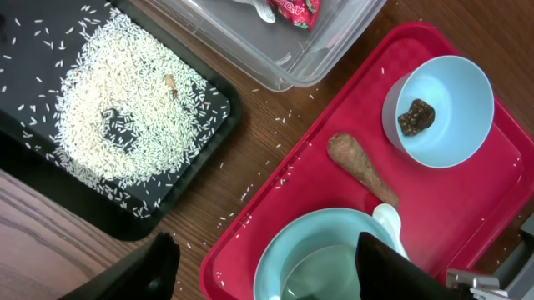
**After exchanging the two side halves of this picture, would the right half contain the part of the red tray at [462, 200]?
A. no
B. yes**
A

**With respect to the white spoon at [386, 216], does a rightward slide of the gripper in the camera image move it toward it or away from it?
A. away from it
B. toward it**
B

